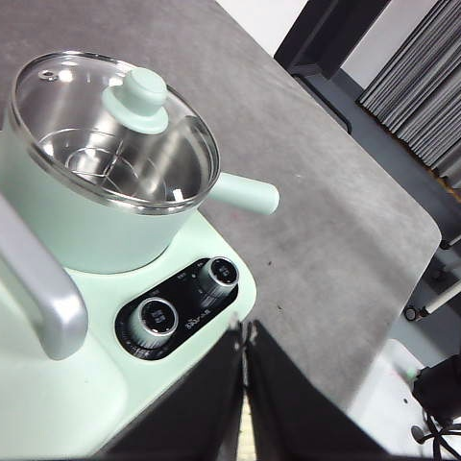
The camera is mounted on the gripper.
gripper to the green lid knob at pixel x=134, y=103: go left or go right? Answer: The answer is left.
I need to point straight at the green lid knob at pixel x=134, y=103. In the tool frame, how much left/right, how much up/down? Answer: You'd move 7.7 cm left and 4.8 cm up.
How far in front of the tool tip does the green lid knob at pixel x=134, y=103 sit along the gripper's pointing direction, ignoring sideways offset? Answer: 20.7 cm forward.
